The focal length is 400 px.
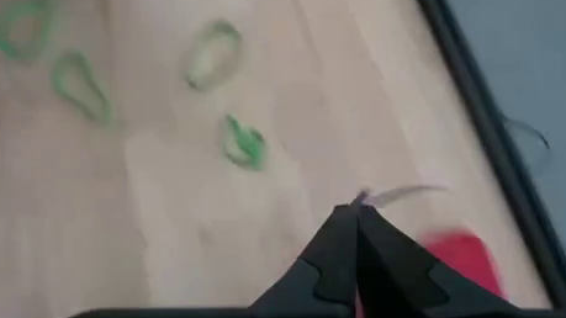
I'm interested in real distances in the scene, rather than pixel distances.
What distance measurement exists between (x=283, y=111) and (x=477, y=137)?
17.5 cm

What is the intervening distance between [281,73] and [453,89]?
159 millimetres

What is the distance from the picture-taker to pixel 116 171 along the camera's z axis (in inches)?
13.76

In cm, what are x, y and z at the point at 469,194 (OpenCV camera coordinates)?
(15.9, 3.0, 32.8)

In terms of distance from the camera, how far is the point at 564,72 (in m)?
1.281

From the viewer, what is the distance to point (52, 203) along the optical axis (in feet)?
1.128

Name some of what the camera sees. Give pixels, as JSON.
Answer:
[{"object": "thin dark strand", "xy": [397, 192]}]

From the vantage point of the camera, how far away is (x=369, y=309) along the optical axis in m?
0.085

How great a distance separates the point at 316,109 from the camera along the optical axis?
0.358 meters

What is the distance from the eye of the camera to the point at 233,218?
0.333 metres

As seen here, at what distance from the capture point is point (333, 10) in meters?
0.387

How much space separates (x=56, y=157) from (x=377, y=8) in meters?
0.322

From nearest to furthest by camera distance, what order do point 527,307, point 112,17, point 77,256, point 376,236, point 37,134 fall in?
1. point 376,236
2. point 527,307
3. point 77,256
4. point 37,134
5. point 112,17

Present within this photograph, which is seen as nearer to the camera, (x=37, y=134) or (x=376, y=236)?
(x=376, y=236)

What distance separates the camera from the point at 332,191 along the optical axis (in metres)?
0.336

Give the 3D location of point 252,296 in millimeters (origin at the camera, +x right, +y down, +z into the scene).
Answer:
(-23, 107, 315)

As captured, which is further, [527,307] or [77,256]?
[77,256]

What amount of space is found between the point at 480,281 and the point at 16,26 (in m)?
0.456
